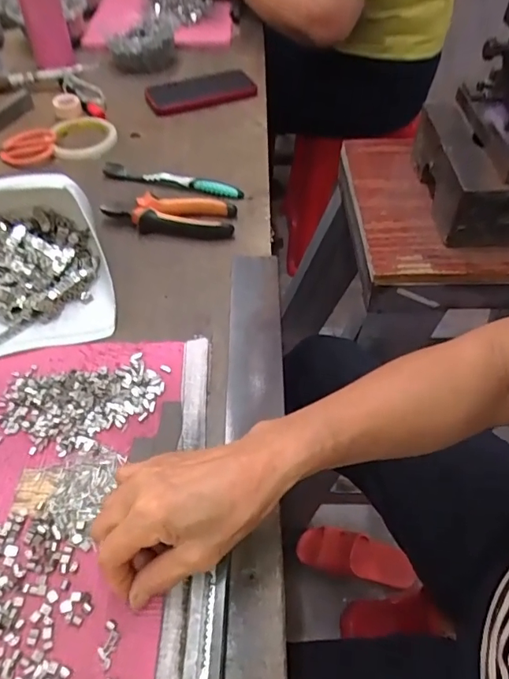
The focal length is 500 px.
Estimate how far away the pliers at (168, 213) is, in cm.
58.1
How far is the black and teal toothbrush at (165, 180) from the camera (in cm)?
63.1
